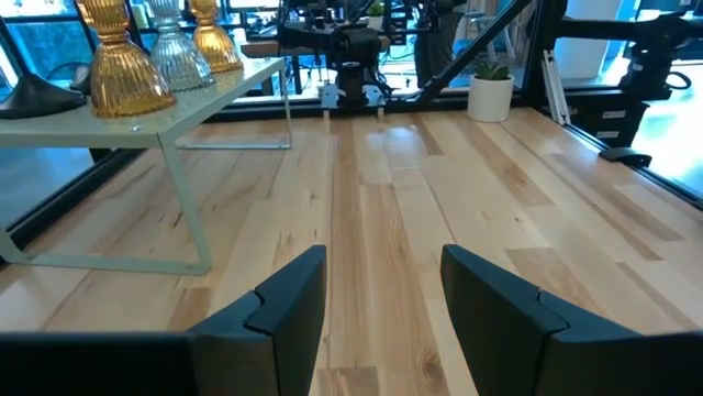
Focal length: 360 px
The camera's distance to pixel x=358, y=136 is greater than its distance to pixel x=650, y=217 by 24.8 centimetres.
From the viewpoint of this photo, pixel x=492, y=311 is 7.5 centimetres away.
Relative to the camera, pixel x=237, y=185 sits at a depth of 49.1 centimetres.
The picture puts pixel x=60, y=255 at a depth of 37.0 centimetres.
A string stretched from pixel x=492, y=311 to pixel x=556, y=217 would measure 37.4 centimetres.
Measured from the camera, pixel x=175, y=234 is 39.6 centimetres away.
Along the camera's viewing axis, pixel x=556, y=217 is 39.3 centimetres out.
A straight line from pixel x=60, y=255 to pixel x=650, y=217 would be 63.5 centimetres long.
